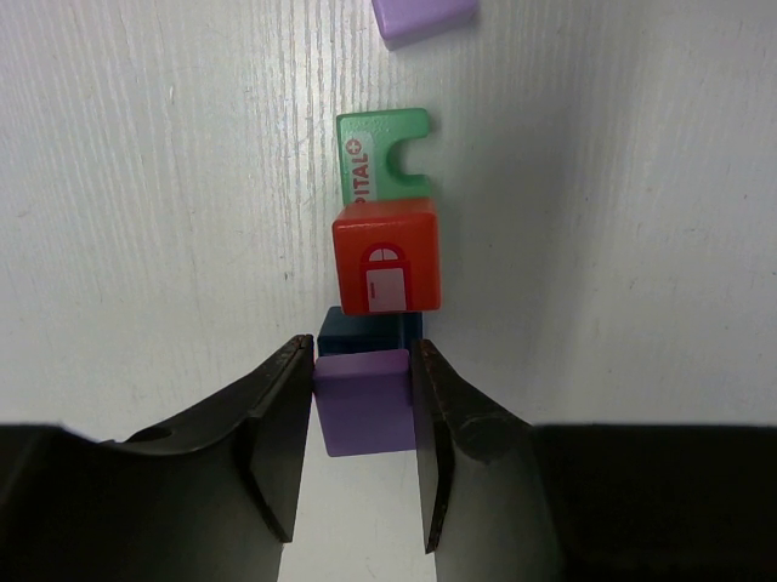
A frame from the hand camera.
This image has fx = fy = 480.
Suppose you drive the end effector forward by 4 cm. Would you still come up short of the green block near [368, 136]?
Yes.
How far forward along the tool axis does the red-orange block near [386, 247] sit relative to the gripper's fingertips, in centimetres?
Approximately 1.5 cm.
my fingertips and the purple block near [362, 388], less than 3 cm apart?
Yes.
